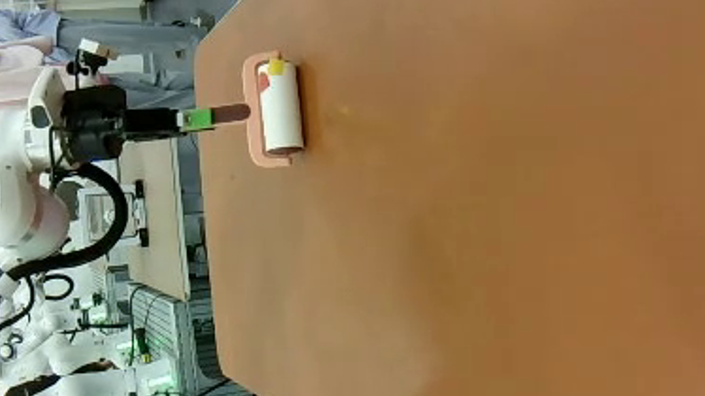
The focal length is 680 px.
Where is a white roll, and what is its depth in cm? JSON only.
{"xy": [278, 95], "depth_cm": 76.4}
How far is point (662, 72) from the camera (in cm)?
33.9
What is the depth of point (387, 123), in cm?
62.2
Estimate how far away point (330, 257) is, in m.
0.763
